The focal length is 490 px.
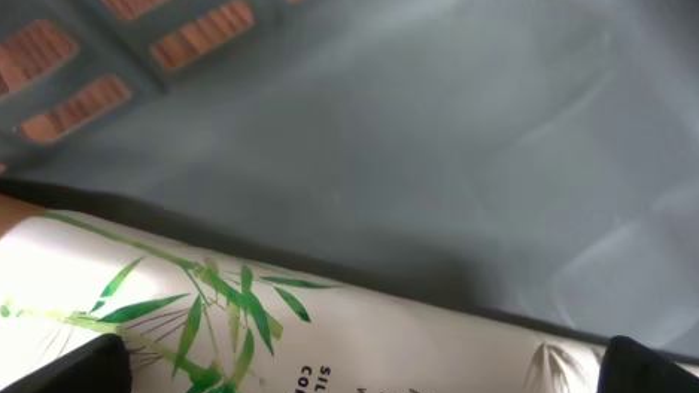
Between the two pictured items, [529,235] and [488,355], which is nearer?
[488,355]

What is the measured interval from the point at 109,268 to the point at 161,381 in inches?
1.00

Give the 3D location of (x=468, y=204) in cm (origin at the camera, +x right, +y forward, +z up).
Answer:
(3.5, 14.3, -0.2)

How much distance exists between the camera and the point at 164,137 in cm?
14.3

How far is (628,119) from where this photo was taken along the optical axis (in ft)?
0.477

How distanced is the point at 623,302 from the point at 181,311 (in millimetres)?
121

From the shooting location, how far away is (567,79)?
0.147m

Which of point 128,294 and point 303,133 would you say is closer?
point 128,294

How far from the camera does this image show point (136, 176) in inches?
5.61

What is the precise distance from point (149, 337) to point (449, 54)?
0.113 m

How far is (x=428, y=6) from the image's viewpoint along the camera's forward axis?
0.495 feet

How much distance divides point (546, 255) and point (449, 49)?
6.9 centimetres

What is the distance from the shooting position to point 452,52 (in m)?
0.149

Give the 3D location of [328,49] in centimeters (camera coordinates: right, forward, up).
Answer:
(-0.6, 14.8, 4.5)

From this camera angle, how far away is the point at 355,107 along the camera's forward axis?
0.147m

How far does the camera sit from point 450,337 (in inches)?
4.23

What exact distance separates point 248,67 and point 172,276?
0.226 feet

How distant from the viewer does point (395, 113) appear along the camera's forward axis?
14.7 cm

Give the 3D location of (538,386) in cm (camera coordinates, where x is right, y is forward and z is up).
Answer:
(4.3, 10.8, -4.3)

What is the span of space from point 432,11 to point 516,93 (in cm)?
3.7
